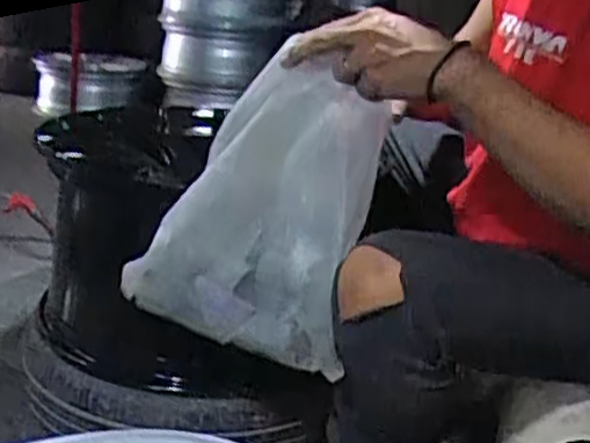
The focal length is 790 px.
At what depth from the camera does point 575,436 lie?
0.994 metres

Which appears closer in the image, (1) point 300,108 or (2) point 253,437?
(1) point 300,108

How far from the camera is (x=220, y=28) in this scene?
5.997ft

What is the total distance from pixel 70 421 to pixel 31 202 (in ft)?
3.090

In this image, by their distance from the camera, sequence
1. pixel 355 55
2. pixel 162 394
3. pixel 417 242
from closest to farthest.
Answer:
pixel 355 55 < pixel 417 242 < pixel 162 394

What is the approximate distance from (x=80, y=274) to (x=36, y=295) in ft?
1.118

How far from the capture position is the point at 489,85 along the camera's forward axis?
68.7cm

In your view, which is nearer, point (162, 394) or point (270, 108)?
point (270, 108)

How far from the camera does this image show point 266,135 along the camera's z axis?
789 mm

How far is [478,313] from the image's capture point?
779 millimetres

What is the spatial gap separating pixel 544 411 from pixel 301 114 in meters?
0.523

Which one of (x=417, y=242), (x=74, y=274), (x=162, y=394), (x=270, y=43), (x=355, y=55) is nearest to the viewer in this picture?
(x=355, y=55)

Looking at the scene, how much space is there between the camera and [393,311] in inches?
27.67

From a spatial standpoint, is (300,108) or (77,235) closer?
(300,108)

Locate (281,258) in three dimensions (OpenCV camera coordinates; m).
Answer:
(-0.014, 0.037, 0.797)

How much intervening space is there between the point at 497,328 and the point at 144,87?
1.404 metres

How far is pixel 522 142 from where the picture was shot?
696mm

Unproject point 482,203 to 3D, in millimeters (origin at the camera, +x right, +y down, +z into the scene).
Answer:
(220, -21, 924)

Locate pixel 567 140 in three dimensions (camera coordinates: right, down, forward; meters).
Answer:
(0.243, -0.072, 0.702)

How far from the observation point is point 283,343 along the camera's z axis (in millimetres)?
780

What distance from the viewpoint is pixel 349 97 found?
2.479 ft

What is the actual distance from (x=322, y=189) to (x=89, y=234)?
400 mm

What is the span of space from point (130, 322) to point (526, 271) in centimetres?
55.4
